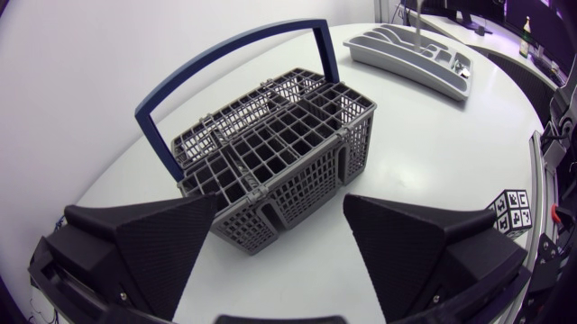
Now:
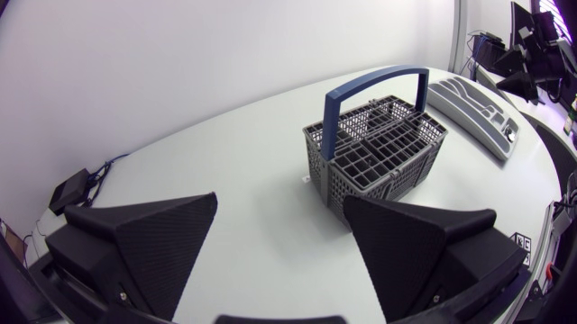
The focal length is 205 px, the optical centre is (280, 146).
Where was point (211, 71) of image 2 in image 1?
[113, 101]
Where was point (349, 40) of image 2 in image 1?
[253, 19]
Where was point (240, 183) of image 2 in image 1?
hidden
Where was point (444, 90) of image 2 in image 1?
[372, 41]
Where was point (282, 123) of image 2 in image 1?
hidden
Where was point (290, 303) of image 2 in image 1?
out of view
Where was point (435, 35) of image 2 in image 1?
out of view
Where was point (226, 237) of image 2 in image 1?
hidden
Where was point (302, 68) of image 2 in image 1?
hidden
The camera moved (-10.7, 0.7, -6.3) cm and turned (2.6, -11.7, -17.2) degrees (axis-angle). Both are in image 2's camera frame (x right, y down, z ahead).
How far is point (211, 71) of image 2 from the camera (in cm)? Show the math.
In image 1: (113, 101)
Lens distortion: too large to triangulate
Depth ~ 57.3 cm
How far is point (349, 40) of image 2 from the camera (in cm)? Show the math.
In image 1: (253, 19)
Lens distortion: too large to triangulate
Depth ~ 68.5 cm
